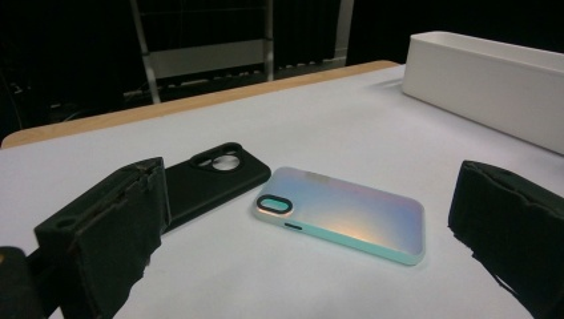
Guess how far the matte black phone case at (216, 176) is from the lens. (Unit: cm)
Approximately 28.7cm.
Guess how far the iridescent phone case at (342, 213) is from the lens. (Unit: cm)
Approximately 25.3cm.
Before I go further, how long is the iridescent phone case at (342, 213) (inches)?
Approximately 5.6in.
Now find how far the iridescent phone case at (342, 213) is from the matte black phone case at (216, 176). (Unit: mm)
Approximately 127mm.
